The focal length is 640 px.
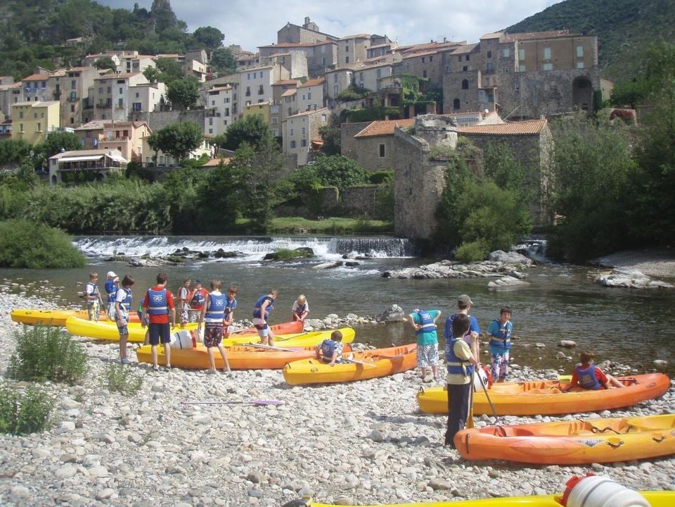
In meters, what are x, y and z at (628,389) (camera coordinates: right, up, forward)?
(3.76, -1.75, 8.26)

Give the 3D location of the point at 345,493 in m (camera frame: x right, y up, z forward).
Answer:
(0.07, -2.07, 5.54)

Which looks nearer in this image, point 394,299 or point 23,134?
point 394,299

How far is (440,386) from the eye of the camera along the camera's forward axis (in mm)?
8297

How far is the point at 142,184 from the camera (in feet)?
178

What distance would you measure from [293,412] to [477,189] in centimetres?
2462

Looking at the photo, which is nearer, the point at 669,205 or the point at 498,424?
the point at 498,424

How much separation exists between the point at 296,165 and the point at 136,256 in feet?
103

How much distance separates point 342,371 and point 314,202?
38905 millimetres

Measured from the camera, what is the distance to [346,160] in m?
49.9

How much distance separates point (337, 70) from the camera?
2876 inches

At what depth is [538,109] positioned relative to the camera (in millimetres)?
58688

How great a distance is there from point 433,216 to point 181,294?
73.5ft

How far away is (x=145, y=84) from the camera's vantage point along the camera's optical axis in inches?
3145

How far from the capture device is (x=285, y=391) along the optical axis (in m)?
9.05

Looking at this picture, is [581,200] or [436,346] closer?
[436,346]

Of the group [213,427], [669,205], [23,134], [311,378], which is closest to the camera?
[213,427]

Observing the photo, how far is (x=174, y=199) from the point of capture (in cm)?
4759

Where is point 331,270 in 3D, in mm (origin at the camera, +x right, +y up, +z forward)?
(-260, -719, 27844)

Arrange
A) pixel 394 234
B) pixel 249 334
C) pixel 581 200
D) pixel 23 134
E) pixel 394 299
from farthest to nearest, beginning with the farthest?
pixel 23 134 → pixel 394 234 → pixel 581 200 → pixel 394 299 → pixel 249 334

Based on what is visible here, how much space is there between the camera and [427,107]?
62.6 meters

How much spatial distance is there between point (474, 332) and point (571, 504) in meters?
3.31

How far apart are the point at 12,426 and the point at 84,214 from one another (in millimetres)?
44299
